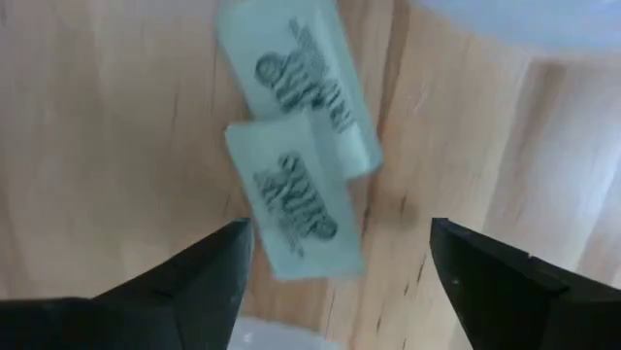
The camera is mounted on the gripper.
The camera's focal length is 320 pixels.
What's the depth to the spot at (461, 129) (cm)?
10.5 cm
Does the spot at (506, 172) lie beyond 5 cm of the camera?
Yes
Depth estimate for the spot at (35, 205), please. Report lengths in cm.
10.6 cm
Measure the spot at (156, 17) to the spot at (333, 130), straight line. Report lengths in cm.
6.1 cm
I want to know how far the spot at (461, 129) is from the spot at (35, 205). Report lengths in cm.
14.6 cm
